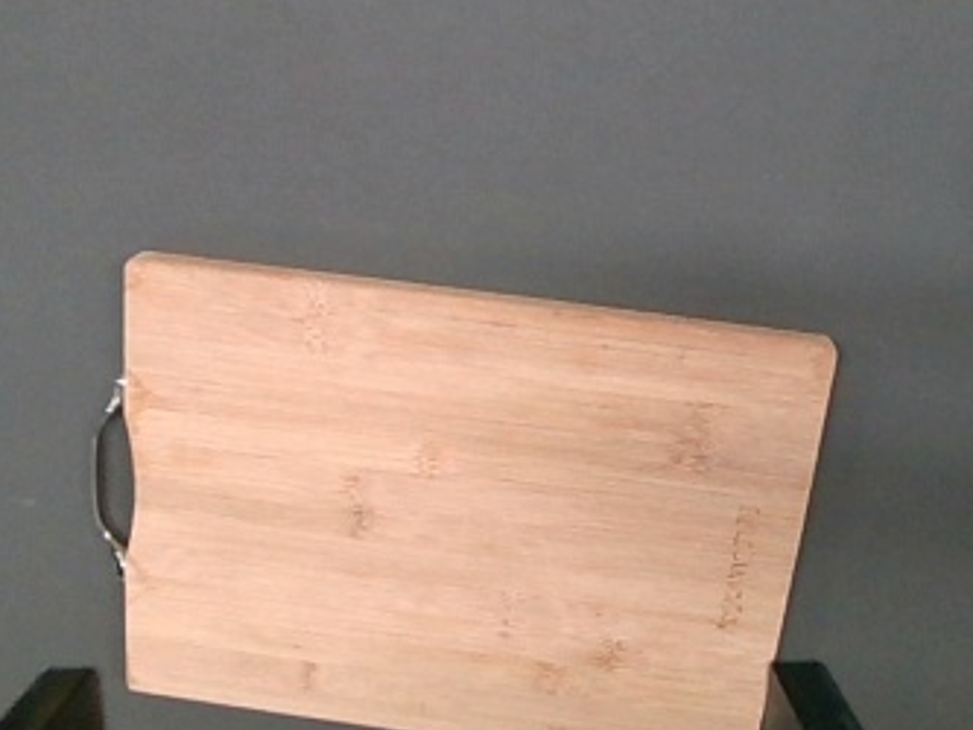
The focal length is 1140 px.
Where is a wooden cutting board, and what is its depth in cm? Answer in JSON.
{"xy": [433, 509], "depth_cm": 55.0}
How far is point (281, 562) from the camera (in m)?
0.57
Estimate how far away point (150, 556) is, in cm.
57.2
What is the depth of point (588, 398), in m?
0.53
